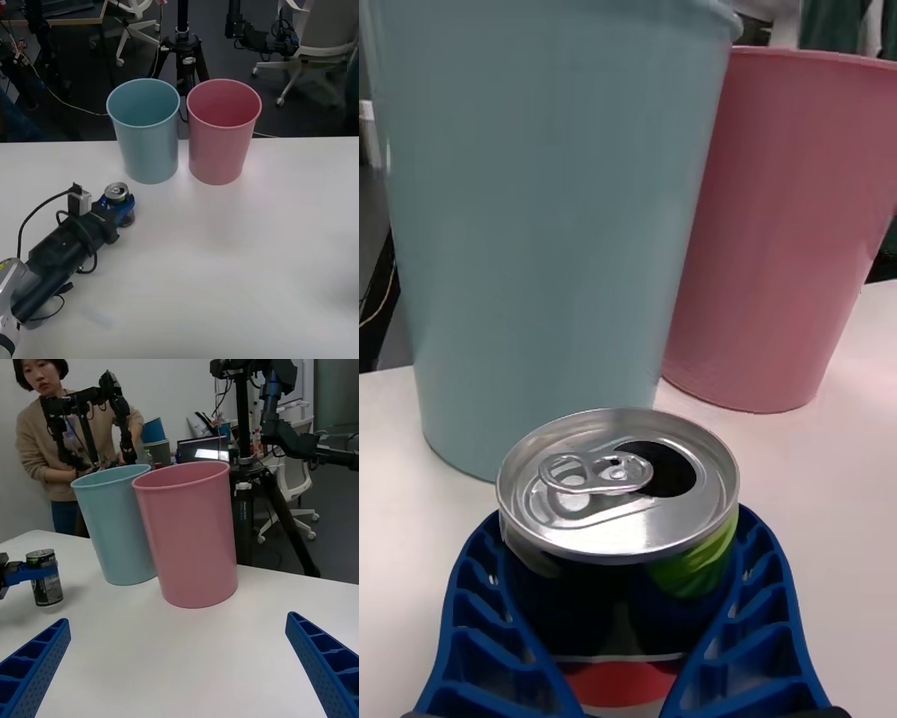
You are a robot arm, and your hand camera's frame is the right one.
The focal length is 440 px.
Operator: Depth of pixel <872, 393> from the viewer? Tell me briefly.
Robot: The depth is 37.9 cm.
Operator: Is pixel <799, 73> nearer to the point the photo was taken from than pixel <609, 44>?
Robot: no
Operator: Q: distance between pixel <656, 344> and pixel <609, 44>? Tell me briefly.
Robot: 13.5 cm
